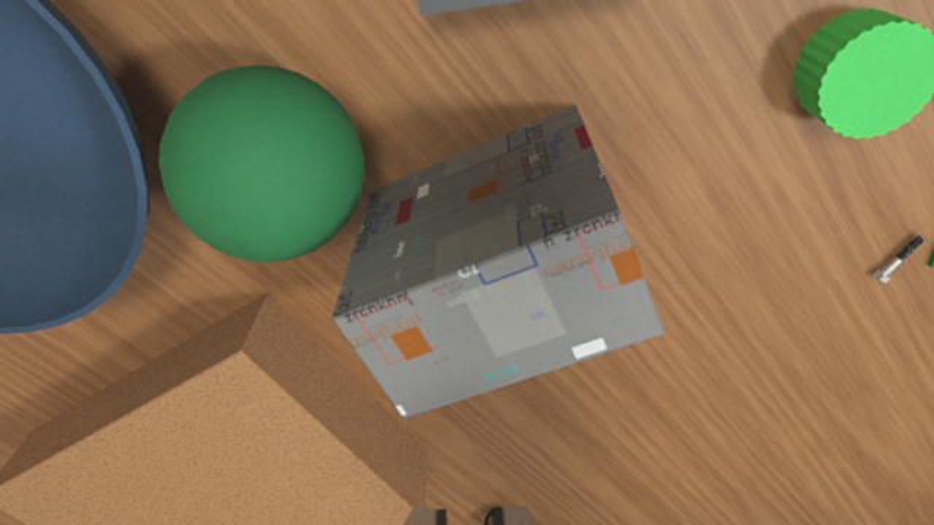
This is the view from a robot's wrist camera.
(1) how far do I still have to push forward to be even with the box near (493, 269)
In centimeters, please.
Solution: 7.1
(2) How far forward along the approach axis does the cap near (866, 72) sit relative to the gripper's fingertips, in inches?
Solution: 5.3
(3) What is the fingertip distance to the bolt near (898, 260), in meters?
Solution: 0.242
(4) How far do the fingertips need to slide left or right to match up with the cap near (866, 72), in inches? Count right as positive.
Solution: 5.3
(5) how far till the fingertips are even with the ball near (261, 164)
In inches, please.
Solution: 3.8
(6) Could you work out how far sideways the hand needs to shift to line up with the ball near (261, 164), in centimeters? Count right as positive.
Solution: -6.0
